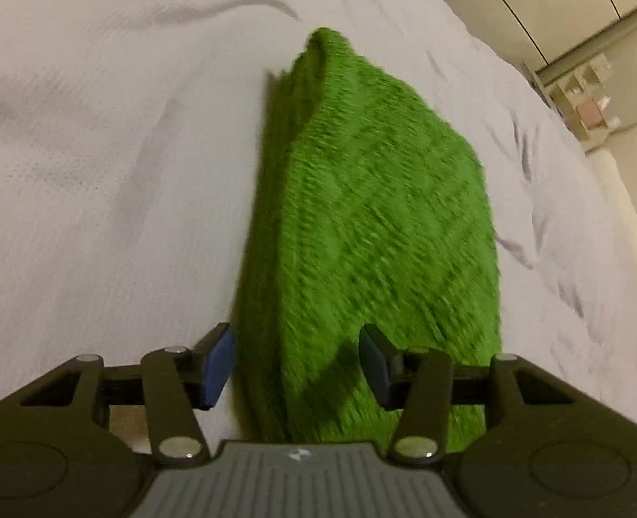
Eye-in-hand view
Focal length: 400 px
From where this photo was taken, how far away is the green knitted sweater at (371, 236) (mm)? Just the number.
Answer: 197
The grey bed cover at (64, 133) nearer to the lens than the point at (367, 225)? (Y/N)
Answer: Y
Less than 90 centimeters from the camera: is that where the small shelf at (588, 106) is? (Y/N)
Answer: N
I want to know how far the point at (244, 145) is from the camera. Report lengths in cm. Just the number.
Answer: 21.1
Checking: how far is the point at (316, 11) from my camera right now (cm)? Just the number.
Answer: 36.4
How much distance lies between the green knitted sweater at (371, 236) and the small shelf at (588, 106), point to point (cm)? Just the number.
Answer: 212.5
